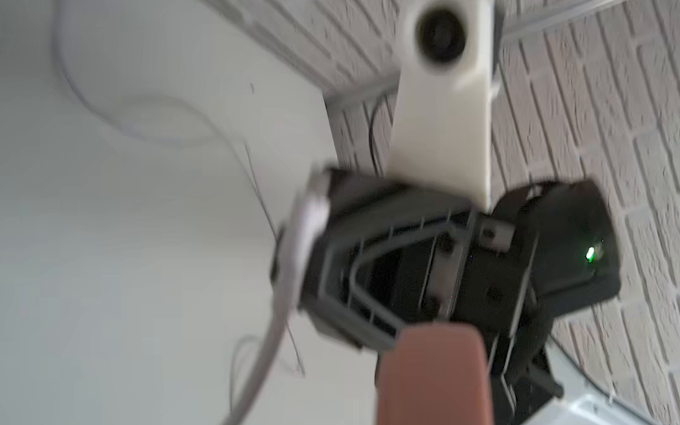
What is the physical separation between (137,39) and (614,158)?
68.6 centimetres

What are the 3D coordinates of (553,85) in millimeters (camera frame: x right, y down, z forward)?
(382, -212, 715)

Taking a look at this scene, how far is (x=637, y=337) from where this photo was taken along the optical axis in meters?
0.623

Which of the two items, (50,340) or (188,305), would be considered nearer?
(50,340)

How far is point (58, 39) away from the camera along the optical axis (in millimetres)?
397

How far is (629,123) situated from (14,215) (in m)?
0.783

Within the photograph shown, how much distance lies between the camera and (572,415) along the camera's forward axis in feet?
0.813

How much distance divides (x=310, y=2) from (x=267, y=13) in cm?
5.5

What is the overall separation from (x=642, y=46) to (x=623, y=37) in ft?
0.117

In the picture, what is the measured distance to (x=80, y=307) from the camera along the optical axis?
1.107 ft

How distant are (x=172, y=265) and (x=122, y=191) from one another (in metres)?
0.068

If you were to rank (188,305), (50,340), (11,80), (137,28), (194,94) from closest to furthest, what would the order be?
(50,340), (11,80), (188,305), (137,28), (194,94)

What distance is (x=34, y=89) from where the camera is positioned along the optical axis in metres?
0.366

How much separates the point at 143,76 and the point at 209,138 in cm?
8.0

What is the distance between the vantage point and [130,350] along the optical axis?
1.166 feet

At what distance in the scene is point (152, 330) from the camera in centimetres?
37.8

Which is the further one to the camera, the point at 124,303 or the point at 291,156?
the point at 291,156

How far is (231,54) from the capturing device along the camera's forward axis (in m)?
0.613

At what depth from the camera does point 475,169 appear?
7.24 inches

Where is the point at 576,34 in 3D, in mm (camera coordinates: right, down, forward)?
(419, -296, 703)

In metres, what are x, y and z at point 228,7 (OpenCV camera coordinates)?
(-0.122, -0.224, 0.566)

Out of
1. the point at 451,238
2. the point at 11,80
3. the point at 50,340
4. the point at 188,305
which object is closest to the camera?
the point at 451,238

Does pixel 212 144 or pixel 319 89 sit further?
pixel 319 89
